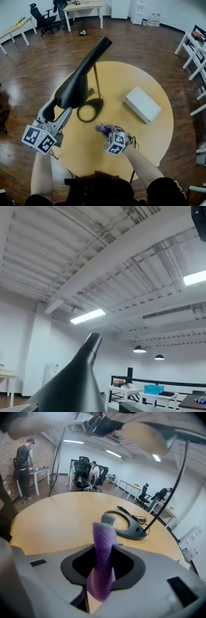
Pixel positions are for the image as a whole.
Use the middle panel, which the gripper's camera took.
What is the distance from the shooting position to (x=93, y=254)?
2115 millimetres

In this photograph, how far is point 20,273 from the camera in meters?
2.37

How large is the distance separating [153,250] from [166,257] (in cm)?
28.6

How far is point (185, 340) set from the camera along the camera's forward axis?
15.769ft

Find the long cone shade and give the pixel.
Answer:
[67, 410]

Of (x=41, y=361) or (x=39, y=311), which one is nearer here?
(x=41, y=361)

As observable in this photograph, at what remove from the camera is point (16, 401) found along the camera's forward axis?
1.77 metres

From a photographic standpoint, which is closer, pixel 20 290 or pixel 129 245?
pixel 129 245

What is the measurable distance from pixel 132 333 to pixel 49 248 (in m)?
4.16

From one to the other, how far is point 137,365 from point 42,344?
14.051 feet

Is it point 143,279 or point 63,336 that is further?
point 63,336

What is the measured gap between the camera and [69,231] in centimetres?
172.2

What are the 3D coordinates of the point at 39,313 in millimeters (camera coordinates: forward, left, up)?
(3208, 1833, -58)

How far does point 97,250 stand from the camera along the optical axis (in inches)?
80.64

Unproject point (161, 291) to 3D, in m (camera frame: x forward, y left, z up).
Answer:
(2.825, -1.357, 0.455)

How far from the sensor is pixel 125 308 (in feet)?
11.80

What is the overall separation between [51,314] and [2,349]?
5.924 ft

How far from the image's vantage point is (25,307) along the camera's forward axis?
3.10 meters
